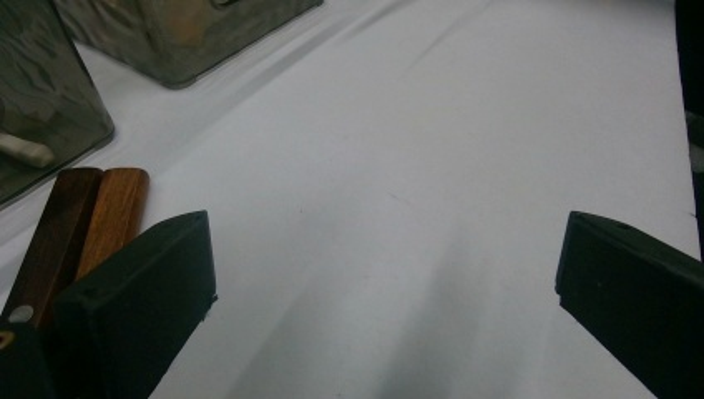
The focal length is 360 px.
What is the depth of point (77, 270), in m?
0.121
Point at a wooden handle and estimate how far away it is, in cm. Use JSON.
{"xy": [50, 263], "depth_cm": 11.9}
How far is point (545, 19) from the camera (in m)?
0.302
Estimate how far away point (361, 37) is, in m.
0.249
